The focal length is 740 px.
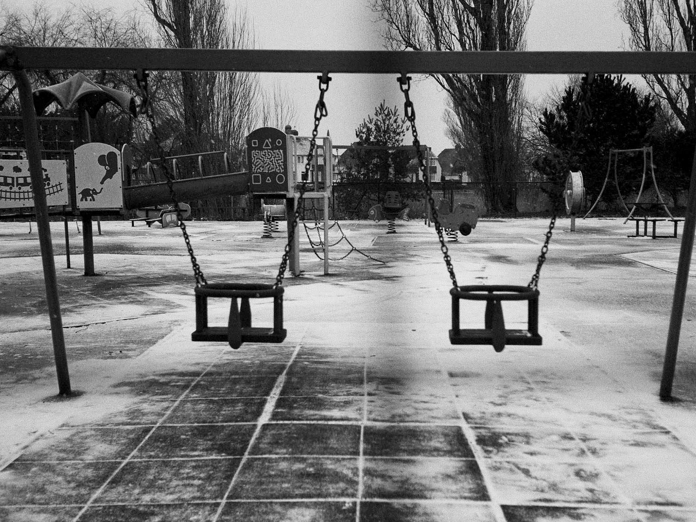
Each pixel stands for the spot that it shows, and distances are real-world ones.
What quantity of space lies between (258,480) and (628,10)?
31.0 m

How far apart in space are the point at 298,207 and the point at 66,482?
1.75 m

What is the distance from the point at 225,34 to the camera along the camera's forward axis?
21.8m

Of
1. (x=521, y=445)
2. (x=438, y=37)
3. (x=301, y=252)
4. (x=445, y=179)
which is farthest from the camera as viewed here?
(x=445, y=179)

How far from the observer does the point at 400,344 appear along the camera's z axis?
5.78 feet

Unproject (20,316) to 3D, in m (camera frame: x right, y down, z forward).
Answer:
(-3.05, 0.52, 6.94)

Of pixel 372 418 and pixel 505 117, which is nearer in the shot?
pixel 372 418

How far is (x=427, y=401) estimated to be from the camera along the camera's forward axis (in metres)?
4.02

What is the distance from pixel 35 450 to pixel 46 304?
4601 millimetres

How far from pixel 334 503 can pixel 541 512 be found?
2.46 feet

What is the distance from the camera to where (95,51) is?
3.89 metres

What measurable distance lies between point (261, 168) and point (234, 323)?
20.7ft

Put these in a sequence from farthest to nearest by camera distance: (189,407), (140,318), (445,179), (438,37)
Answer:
(445,179)
(140,318)
(189,407)
(438,37)

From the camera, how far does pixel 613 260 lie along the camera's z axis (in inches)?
453

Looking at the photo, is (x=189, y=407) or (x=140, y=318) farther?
(x=140, y=318)

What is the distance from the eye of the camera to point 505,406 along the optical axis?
3918 millimetres

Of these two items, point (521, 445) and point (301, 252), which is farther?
point (301, 252)

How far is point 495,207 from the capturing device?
29810 millimetres

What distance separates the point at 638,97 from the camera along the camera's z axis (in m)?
29.4

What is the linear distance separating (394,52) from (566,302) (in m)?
6.39

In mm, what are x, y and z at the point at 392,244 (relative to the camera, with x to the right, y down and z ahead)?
(1005, -372, 16527)

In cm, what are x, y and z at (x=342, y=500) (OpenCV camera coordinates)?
(-2, 89, 272)

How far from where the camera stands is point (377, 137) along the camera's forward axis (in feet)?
10.0
